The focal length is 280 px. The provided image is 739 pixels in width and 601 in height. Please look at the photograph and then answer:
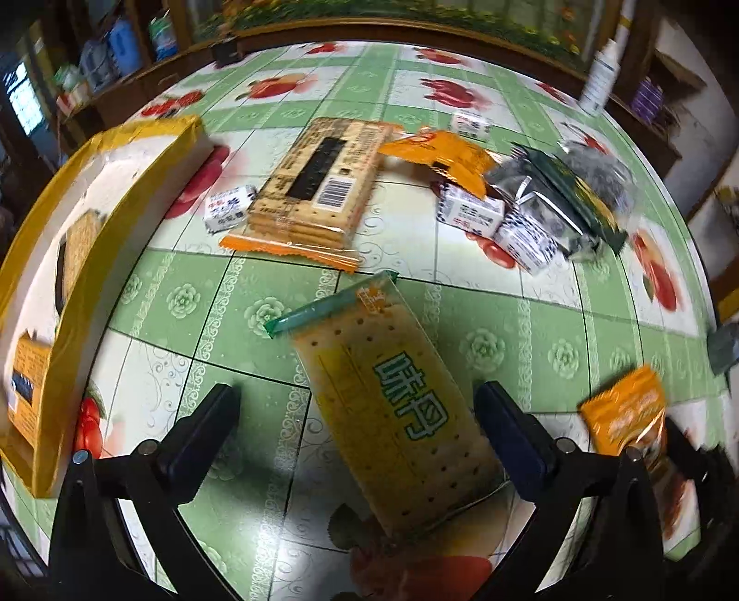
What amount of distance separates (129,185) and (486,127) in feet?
1.017

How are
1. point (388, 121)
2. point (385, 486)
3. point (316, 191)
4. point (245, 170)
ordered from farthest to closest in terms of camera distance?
1. point (388, 121)
2. point (245, 170)
3. point (316, 191)
4. point (385, 486)

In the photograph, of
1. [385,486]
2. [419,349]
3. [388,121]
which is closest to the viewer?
[385,486]

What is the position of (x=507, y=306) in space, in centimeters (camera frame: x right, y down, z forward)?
(7.5, 0.1, 12.7)

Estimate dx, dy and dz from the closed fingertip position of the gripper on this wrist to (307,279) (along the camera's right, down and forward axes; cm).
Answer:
(-2.3, -4.7, 0.5)

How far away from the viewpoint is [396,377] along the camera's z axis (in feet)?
0.341

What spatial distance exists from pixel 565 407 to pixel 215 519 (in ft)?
0.552

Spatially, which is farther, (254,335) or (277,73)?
(277,73)

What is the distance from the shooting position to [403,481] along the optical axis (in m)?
0.088

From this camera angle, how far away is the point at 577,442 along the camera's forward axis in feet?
0.311

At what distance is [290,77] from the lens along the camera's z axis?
268 millimetres

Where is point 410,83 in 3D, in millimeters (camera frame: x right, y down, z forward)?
(63, -252, 251)

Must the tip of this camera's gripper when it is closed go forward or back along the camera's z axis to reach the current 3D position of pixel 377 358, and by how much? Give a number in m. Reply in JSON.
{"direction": "back", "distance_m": 0.023}

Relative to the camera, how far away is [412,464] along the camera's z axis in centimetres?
9.1

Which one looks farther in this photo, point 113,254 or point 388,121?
point 388,121

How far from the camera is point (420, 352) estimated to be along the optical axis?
0.353 ft

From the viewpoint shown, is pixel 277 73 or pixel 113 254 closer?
pixel 113 254

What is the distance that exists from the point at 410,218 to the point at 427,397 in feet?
0.318

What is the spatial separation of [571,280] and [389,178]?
5.10 inches

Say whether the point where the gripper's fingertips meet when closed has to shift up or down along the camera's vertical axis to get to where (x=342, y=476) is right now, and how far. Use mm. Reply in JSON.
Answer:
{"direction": "down", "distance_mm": 33}

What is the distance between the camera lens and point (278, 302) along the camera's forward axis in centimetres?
13.0

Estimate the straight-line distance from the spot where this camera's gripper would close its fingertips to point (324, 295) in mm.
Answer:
41

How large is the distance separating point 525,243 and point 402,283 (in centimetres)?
7.0

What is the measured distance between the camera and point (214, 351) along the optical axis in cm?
11.9

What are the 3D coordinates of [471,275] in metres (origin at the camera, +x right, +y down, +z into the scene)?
(0.058, -0.014, 0.135)

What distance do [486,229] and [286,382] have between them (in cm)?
12.5

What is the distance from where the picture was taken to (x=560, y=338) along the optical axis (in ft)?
0.391
